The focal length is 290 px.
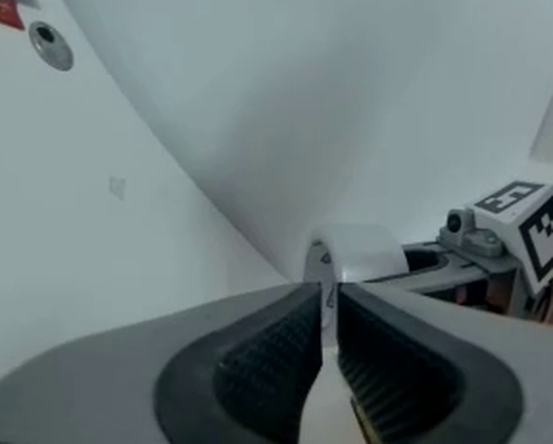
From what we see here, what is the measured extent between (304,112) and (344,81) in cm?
9.3

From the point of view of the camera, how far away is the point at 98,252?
0.857ft

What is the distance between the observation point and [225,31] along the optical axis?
1.279 feet

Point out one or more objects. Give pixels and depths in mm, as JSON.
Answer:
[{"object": "roll", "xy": [356, 254], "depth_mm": 231}]

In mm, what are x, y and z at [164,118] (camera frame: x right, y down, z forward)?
(-191, -162, 455)

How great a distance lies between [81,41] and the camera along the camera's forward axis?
1.109 feet

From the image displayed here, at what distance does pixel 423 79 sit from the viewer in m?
0.470

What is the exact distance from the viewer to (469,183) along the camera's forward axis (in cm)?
63.9

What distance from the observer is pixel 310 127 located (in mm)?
500

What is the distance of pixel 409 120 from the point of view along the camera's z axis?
51.6cm

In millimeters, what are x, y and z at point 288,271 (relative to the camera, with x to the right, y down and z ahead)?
(28, 116, 694)

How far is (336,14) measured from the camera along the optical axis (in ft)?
1.272

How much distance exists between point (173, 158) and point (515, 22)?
79.0 centimetres

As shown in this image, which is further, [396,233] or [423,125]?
[396,233]

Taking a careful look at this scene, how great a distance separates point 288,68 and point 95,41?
1.056ft

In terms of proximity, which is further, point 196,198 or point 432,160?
point 432,160

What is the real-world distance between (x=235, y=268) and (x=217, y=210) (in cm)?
12.0

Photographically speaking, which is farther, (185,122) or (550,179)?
(550,179)
